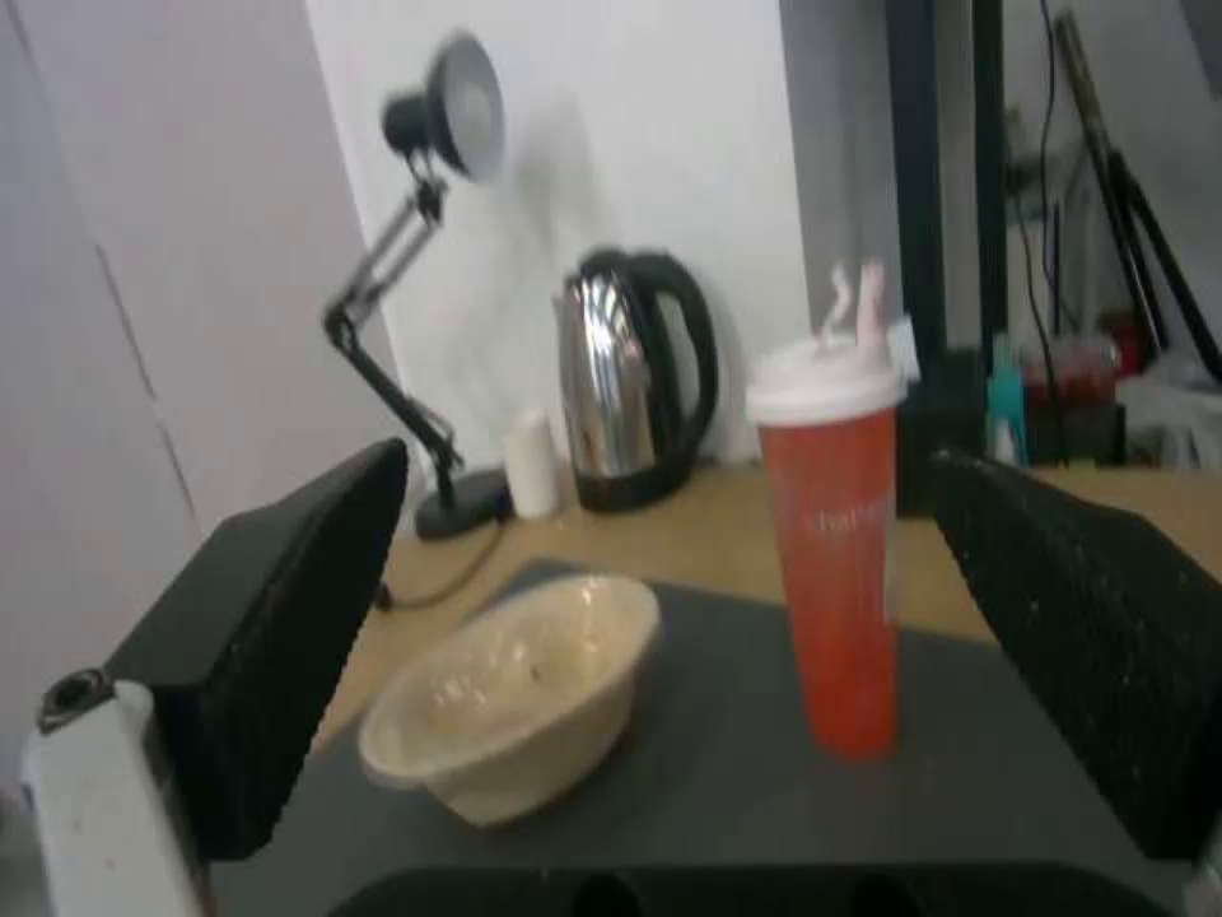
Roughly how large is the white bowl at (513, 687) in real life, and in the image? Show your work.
True span ≈ 13.3 cm
Edge pixels: (470, 624), (576, 780)
Span in pixels = √((576 − 470)² + (780 − 624)²) = 189 px
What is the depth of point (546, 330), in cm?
96.2
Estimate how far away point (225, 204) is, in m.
1.002
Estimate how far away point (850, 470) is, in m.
0.329
